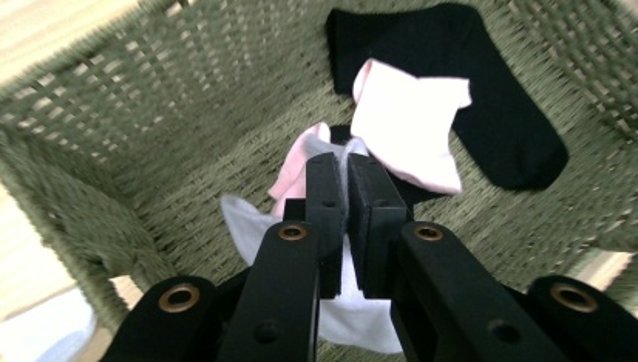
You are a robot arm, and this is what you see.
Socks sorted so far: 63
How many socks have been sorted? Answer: 63 socks
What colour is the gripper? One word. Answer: Black
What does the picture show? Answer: A black gripper holds a pale piece of fabric over a woven container with pink and black socks in it.
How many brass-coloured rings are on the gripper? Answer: There are four brass-coloured rings.
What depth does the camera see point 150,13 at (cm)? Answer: 16.3 cm.
